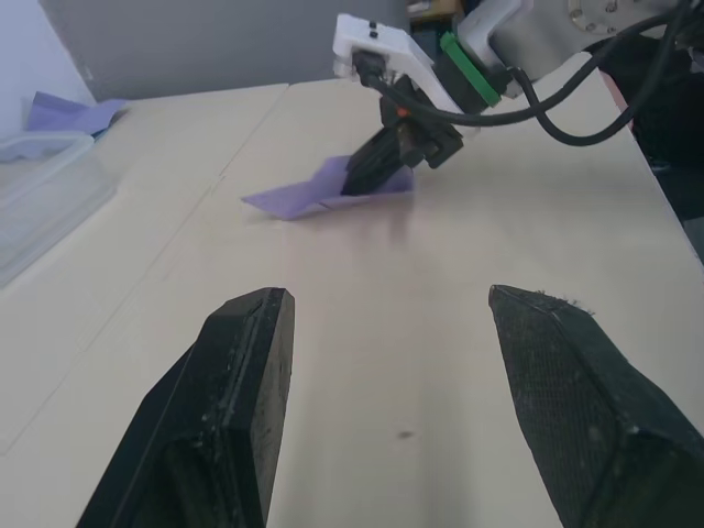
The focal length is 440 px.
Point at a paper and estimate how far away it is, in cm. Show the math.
Location: (52, 112)
Endpoints: (30, 110), (111, 118)
Size in the image = sqrt((111 - 30)**2 + (118 - 110)**2) = 81 px
Actual size ~ 12.4 cm
Depth = focal length * actual size / size in the image = 440 * 12.4 / 81 = 67.4 cm
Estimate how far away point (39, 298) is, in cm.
35.8
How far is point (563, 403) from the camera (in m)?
0.07
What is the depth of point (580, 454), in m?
0.06
